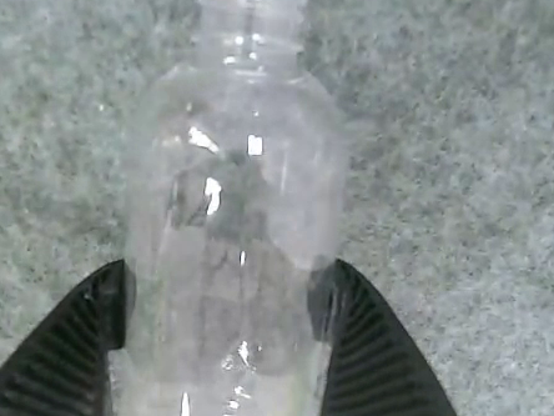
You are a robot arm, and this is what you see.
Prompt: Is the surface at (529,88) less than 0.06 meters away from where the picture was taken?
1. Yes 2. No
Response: 2

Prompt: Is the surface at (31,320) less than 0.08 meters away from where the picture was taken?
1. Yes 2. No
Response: 2

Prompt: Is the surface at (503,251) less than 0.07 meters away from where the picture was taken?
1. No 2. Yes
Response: 1

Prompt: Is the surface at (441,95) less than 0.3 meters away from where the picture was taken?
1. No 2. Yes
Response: 2

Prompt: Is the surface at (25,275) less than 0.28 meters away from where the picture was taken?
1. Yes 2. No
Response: 1

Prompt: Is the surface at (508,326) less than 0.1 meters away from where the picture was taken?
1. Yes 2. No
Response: 2

